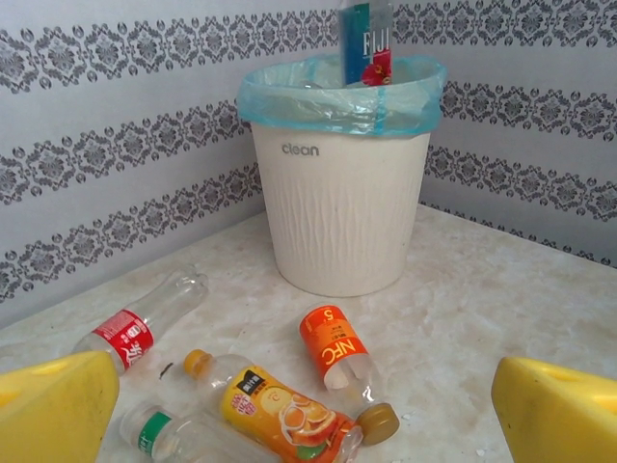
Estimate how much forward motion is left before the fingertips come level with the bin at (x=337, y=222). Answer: Approx. 37.6 centimetres.
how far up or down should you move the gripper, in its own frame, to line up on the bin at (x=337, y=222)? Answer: 12.8 centimetres down.
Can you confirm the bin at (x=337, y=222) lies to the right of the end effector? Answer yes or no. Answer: Yes.
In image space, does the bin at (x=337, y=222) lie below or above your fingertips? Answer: Above.
